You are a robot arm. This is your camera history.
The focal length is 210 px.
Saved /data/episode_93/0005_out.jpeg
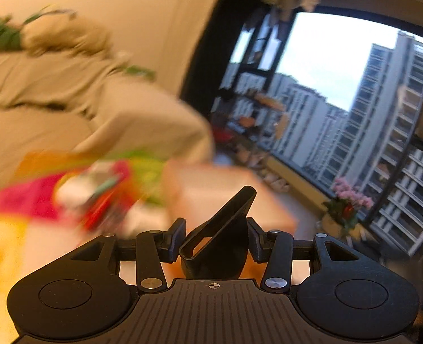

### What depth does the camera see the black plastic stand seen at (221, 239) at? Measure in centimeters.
12.1

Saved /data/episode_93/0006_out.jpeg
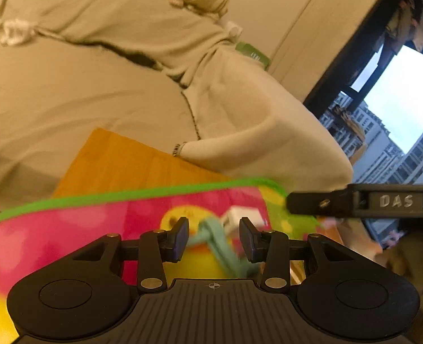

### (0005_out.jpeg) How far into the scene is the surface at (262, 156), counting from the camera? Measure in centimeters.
241.0

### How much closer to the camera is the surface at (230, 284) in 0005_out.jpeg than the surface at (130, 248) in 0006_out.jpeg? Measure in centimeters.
2.8

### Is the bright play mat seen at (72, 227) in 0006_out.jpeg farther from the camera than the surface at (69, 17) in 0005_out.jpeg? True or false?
false

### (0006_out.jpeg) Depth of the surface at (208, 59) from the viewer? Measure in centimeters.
66.4

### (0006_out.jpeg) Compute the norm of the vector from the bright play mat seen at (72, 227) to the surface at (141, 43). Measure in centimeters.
73.3

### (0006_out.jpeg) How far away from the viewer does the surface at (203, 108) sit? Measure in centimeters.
54.8

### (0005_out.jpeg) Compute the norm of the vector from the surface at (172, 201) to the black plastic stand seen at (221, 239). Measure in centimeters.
23.0

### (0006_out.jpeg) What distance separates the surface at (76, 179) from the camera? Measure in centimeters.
17.8

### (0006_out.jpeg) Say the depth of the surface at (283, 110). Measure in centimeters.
29.0

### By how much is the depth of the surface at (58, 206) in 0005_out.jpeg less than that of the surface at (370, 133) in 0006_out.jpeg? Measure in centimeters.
167.9

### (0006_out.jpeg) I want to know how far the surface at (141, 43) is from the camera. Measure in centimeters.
63.7

